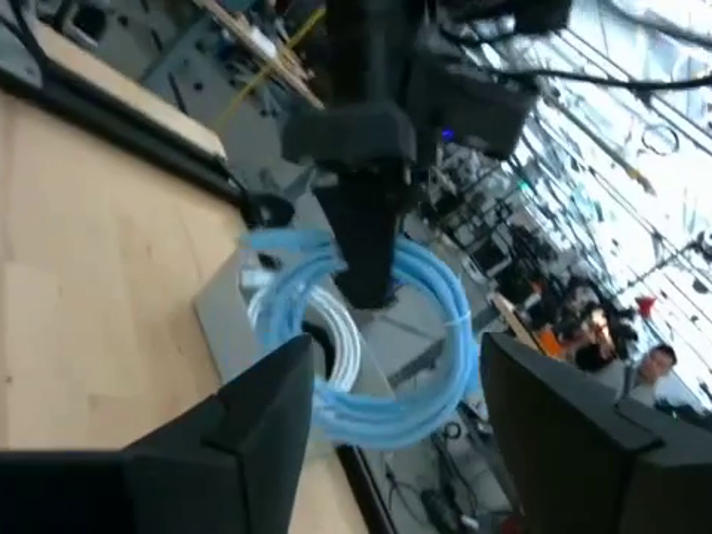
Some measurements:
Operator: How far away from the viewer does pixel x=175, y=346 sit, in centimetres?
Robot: 40.6 centimetres, roughly.
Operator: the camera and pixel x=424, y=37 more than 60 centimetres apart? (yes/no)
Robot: no
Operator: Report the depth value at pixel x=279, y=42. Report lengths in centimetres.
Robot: Its depth is about 237.0 centimetres.
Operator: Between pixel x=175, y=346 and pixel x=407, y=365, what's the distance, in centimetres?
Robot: 270.4 centimetres or so.
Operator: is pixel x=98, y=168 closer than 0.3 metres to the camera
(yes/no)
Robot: no
